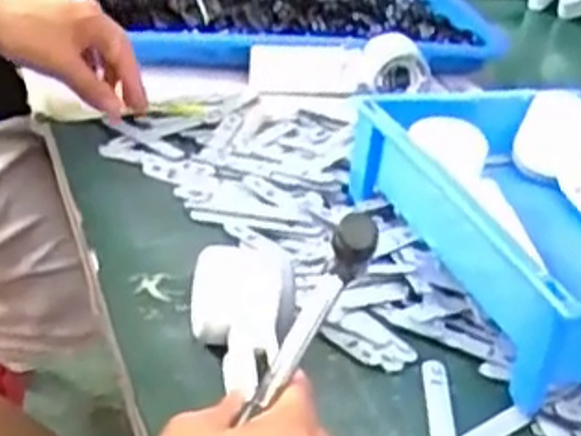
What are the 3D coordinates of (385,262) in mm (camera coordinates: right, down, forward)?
(67, 31, 746)

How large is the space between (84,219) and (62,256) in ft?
1.570

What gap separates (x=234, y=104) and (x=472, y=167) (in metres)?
0.289

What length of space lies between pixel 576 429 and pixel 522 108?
1.086 ft

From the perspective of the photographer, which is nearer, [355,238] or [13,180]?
[355,238]

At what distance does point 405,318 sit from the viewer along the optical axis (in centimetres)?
69.8

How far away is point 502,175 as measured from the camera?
873 millimetres

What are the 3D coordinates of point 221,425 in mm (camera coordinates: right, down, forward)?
(-32, 98, 498)

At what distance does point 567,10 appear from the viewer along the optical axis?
1.465 metres

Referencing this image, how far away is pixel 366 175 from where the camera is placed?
82.0cm

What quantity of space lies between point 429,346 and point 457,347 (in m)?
0.020

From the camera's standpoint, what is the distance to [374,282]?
726 mm

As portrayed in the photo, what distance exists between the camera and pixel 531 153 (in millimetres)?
854

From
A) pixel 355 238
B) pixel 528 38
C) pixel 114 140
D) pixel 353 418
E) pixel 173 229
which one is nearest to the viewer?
pixel 355 238

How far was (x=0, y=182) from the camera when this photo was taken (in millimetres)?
1193

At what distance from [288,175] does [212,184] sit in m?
0.063

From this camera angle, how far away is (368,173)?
0.819m

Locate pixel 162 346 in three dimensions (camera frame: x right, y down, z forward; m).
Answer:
(-0.079, 0.080, 0.660)

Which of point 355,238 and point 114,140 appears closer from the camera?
point 355,238

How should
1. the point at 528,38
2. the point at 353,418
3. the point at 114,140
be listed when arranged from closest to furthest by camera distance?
the point at 353,418 < the point at 114,140 < the point at 528,38

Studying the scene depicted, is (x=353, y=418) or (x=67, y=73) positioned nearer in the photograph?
(x=353, y=418)

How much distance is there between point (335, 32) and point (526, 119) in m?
0.332

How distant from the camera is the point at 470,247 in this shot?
2.611ft
